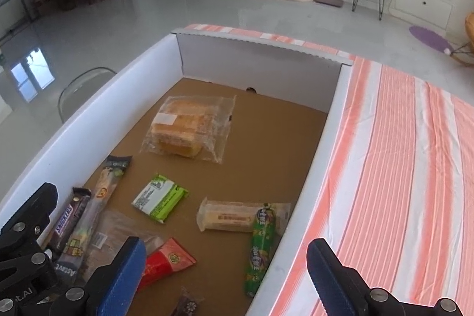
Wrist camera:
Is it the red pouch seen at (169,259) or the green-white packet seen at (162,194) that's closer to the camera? Looks like the red pouch.
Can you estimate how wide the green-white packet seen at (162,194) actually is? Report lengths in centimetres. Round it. 5 centimetres, roughly.
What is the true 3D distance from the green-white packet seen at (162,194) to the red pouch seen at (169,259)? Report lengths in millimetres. I get 82 millimetres.
